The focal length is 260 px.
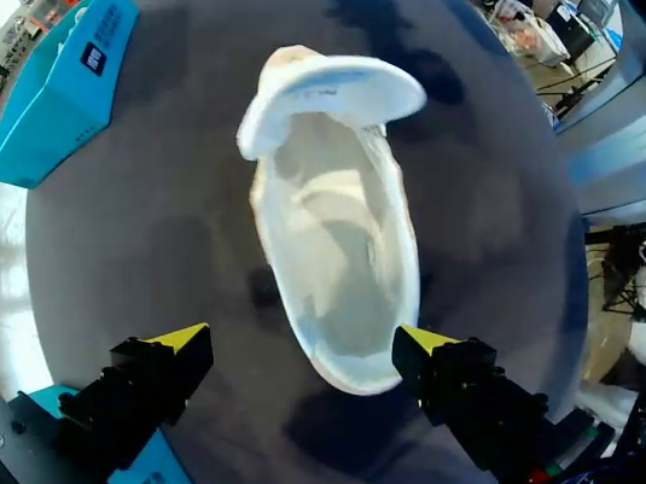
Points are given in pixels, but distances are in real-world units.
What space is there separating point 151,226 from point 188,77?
0.661ft

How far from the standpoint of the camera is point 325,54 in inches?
9.74

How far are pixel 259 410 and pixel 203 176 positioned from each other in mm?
257

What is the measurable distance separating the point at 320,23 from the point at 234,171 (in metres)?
0.24

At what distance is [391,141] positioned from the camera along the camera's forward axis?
238 mm

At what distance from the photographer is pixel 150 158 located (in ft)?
0.80

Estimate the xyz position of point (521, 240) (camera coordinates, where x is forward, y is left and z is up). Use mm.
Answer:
(227, -227, -1)

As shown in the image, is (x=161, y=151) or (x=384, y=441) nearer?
(x=384, y=441)

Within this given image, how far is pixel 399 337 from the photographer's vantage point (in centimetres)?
9.9

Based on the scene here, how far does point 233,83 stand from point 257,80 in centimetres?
3.0

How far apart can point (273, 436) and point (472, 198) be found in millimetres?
334

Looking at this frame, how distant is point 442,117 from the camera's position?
238 millimetres

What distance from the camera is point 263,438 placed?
22.0 cm

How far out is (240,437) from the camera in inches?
8.68

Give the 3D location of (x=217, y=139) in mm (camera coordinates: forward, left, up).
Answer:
(243, 112, 111)

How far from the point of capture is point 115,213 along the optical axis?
24.1 centimetres

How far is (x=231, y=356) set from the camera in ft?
0.75

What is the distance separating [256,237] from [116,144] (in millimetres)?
256

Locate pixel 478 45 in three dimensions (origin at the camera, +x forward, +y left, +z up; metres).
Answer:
(0.244, -0.245, 0.291)

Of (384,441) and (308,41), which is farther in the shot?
(308,41)
